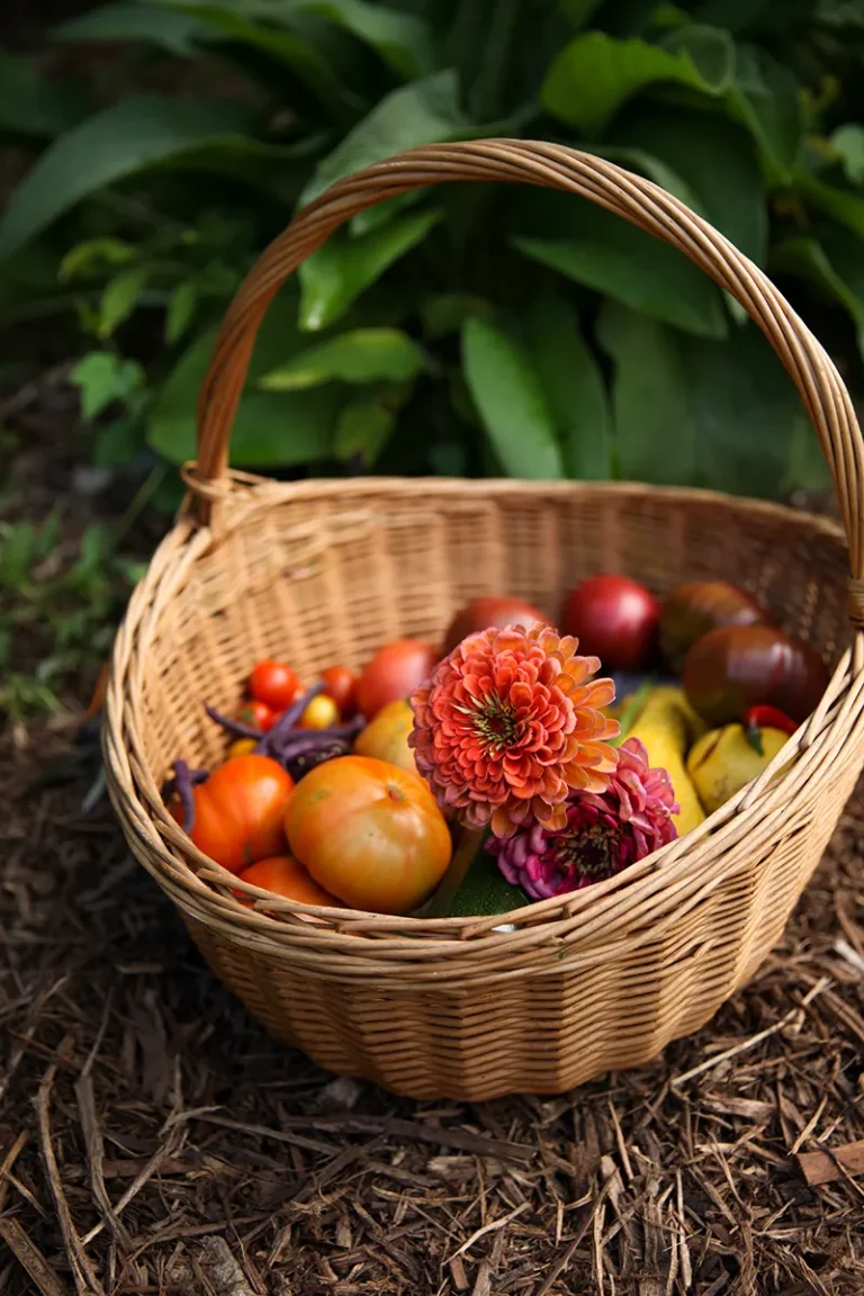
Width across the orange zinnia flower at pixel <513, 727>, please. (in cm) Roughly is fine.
Close to 9 cm.
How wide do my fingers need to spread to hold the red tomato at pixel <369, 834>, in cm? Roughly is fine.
Best guess: 8 cm.
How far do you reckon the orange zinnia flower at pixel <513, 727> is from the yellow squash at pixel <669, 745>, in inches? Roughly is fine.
Roughly 7 in.
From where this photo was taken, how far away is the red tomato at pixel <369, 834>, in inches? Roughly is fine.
31 in.
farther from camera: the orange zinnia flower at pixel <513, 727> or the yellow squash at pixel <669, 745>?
Looks like the yellow squash.
